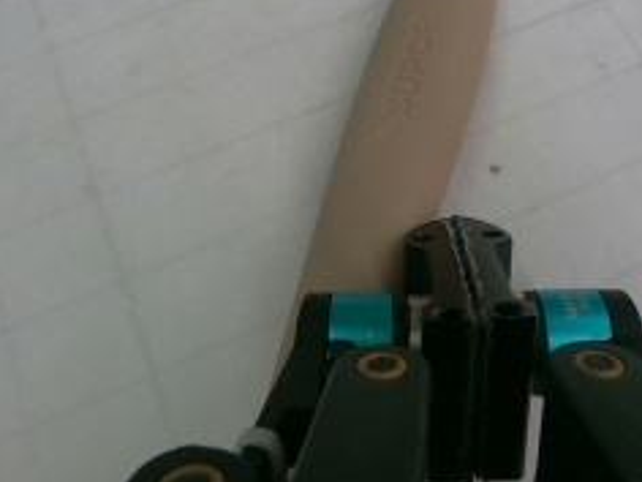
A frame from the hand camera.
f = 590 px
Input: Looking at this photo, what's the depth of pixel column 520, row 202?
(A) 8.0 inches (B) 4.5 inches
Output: B
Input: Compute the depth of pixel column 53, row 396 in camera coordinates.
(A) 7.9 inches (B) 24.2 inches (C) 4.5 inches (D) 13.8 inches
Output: C
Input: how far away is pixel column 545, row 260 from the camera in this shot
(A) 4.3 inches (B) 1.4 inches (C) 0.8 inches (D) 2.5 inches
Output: A
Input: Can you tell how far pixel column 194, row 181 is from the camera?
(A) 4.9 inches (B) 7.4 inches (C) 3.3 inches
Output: A
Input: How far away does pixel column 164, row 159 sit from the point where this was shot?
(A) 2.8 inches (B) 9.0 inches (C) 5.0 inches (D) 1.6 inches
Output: C
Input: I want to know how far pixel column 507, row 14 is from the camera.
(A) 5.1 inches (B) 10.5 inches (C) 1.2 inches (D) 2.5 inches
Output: A
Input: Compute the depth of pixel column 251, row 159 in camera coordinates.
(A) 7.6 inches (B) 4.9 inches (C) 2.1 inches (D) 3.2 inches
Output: B
